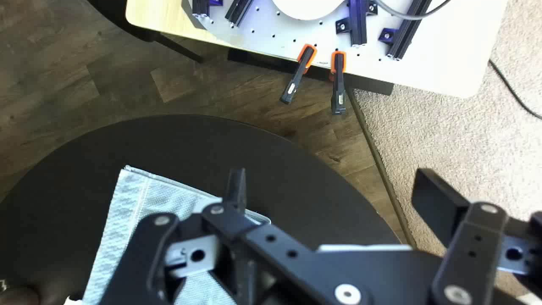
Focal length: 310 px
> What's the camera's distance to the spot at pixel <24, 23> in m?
1.50
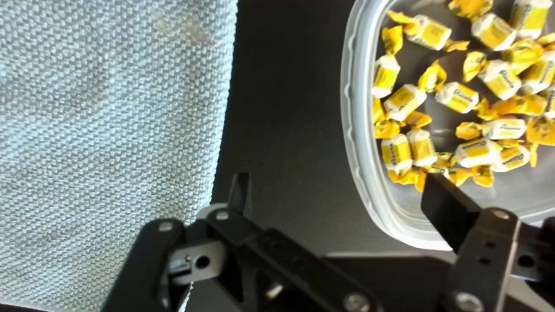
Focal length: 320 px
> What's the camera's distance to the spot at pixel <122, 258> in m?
0.25
